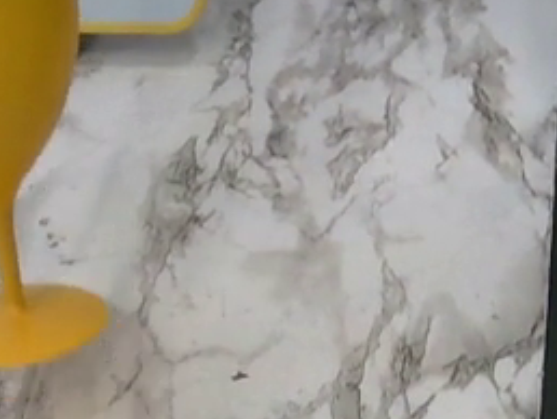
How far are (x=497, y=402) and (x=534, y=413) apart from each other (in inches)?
0.66

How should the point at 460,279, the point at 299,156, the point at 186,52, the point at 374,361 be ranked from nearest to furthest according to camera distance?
1. the point at 374,361
2. the point at 460,279
3. the point at 299,156
4. the point at 186,52

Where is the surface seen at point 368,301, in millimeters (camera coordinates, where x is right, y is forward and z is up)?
(45, 419, -46)

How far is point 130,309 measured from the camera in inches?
16.98

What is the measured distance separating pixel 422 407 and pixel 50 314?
16.8cm

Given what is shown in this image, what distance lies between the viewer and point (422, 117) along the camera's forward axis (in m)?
0.507

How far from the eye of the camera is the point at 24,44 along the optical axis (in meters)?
0.297

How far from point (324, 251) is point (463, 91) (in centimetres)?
14.6

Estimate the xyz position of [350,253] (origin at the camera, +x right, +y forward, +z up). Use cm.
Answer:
(3.8, 44.1, -2.4)

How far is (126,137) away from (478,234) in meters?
0.218

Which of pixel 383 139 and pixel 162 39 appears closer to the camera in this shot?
pixel 383 139

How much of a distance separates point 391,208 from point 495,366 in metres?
0.111

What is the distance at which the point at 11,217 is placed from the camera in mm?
335

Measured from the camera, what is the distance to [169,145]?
51.3 cm

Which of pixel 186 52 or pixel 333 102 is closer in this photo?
pixel 333 102

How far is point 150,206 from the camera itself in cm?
48.0

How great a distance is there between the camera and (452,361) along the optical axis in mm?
390

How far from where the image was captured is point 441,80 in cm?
52.8

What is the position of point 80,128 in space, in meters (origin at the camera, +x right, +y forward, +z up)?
(-0.120, 0.532, 0.048)

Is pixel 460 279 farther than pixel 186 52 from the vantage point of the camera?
No

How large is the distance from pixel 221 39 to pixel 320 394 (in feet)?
0.914

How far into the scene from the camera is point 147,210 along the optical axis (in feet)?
1.567

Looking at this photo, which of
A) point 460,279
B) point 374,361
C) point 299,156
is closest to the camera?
point 374,361
